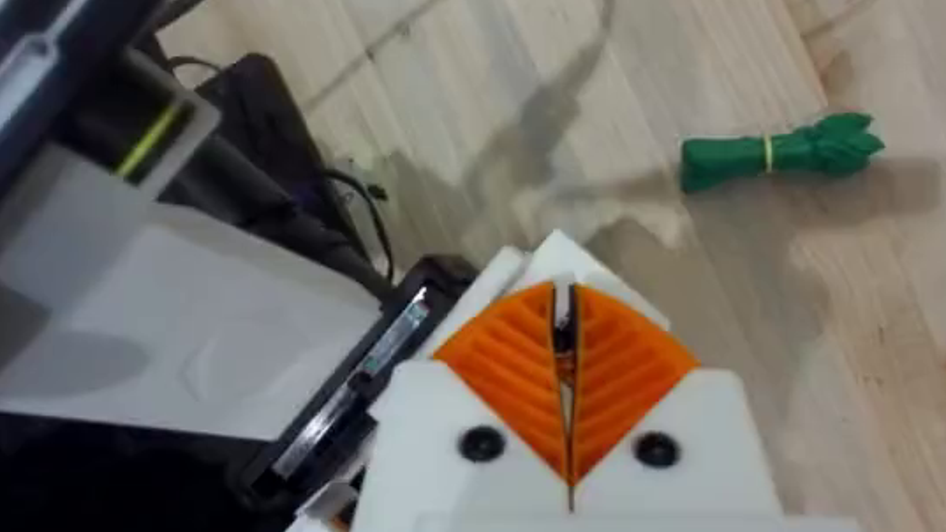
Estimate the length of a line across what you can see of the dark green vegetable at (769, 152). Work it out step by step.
True size ≈ 9.9 cm
Endpoints: (678, 163), (879, 139)
Size in the image = √((879 − 678)² + (163 − 139)²) = 202 px
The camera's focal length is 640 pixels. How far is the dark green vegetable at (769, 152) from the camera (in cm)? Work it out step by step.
Distance = focal length × true size ÷ size in the image = 640 × 9.9 ÷ 202 = 31.4 cm
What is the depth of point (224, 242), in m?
0.16
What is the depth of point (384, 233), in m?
0.41
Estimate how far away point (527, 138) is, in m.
0.39
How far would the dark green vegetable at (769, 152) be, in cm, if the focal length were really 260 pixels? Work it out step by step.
Distance = focal length × true size ÷ size in the image = 260 × 9.9 ÷ 202 = 12.7 cm
